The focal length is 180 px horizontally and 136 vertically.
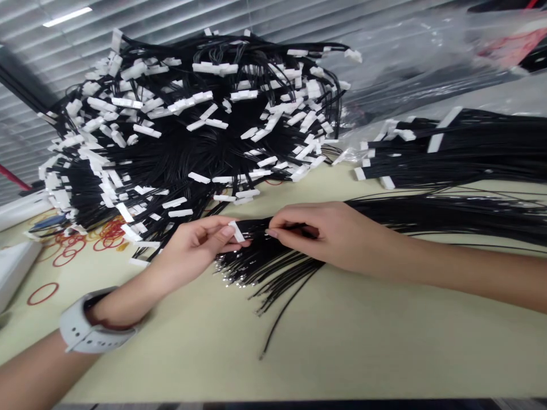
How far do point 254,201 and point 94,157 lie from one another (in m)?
0.22

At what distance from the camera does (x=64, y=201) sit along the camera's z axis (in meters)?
0.24

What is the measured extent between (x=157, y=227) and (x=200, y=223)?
0.10m

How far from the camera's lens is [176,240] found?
15.8 centimetres

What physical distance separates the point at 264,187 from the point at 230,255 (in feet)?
0.54

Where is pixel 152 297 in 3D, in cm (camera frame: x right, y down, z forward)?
(-10.1, 10.5, 13.3)

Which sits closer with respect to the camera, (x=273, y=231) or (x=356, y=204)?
(x=273, y=231)

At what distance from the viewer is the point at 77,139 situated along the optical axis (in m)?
0.17

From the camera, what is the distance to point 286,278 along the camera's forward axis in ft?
0.61

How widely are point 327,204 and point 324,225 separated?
2.9 centimetres

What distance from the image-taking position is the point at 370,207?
251 mm

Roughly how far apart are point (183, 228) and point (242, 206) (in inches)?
4.90

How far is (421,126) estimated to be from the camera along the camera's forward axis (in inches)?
12.31

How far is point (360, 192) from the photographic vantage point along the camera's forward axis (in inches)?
11.05

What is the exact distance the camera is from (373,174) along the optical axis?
293mm

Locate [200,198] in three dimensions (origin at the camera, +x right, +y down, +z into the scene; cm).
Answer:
(-10.9, -1.3, 25.3)

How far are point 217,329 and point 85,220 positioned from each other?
350mm

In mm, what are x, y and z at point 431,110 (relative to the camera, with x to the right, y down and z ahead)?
(245, -202, 357)

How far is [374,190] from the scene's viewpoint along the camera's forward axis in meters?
0.28

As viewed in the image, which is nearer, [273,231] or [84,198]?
[273,231]
